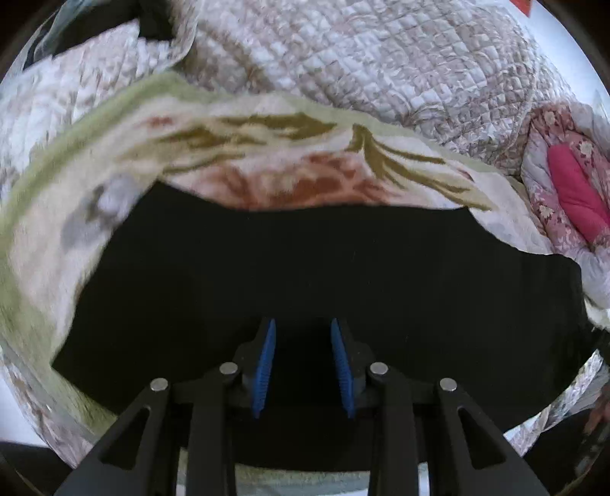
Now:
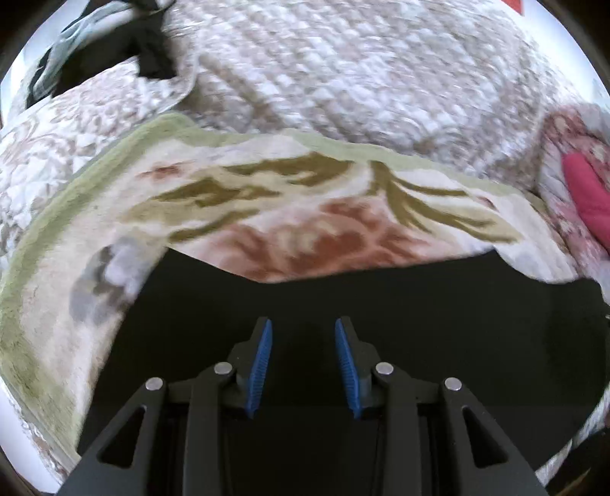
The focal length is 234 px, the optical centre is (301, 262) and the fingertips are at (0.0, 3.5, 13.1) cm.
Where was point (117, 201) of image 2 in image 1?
[113, 145]
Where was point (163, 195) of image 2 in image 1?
[157, 138]
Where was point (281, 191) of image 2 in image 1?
[267, 141]
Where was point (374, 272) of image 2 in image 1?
[347, 207]
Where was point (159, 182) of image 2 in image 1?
[153, 129]
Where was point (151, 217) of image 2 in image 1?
[145, 155]
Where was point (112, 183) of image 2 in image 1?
[108, 131]
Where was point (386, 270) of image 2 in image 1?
[359, 206]
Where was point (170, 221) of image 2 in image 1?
[162, 159]
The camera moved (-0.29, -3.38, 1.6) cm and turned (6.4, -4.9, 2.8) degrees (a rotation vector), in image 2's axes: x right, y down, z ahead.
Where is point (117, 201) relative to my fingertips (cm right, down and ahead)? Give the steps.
Match in image 1: (113, 145)
Lens distortion: too large to triangulate
Estimated depth ≈ 19.3 cm
Right of the camera ≈ -20.3 cm
Down from the camera ≈ -6.7 cm
Offset = (right, down, depth) - fingertips = (-20.3, -6.7, 19.3) - (0.0, 3.5, 13.1) = (-20.3, -10.2, 6.2) cm
Would the fingertips close on that exact spot? no
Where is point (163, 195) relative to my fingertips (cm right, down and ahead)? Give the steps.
Match in image 1: (157, 138)
Lens distortion: too large to triangulate
Estimated depth ≈ 19.7 cm
Right of the camera ≈ -13.7 cm
Down from the camera ≈ -6.6 cm
Offset = (right, down, depth) - fingertips = (-13.7, -6.6, 19.7) - (0.0, 3.5, 13.1) = (-13.7, -10.1, 6.6) cm
Would the fingertips close on that exact spot? no
